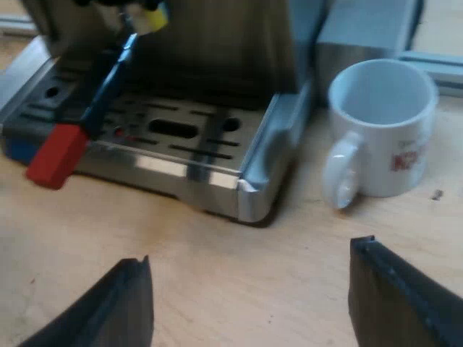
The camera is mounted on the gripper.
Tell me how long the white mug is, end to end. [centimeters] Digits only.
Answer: 12.2
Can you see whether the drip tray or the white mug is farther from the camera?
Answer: drip tray
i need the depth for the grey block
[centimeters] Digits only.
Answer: 42.8
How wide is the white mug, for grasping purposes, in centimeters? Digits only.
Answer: 8.0
